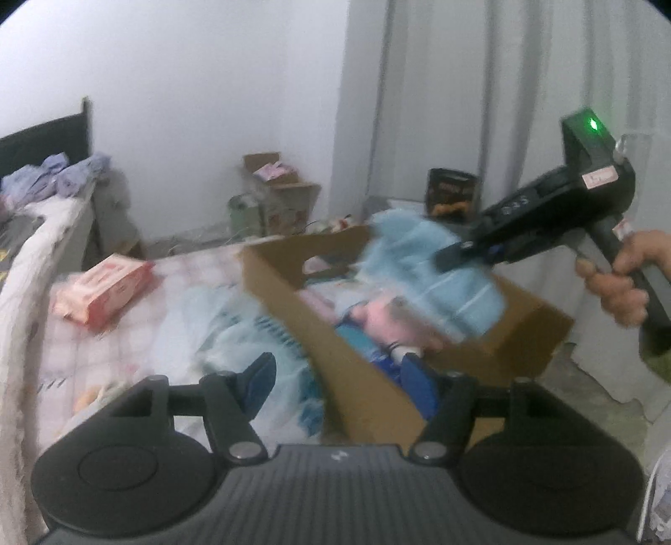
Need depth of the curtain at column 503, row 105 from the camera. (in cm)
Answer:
Looks like 102.6 cm.
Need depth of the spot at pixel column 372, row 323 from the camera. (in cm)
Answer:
Looks like 38.5 cm.
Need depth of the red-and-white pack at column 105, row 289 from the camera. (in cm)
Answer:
Looks like 39.5 cm.
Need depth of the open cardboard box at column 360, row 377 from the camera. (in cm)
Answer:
Looks like 24.9 cm.
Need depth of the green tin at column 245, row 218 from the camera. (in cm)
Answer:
Looks like 175.2 cm.
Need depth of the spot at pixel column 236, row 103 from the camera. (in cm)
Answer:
Looks like 165.0 cm.
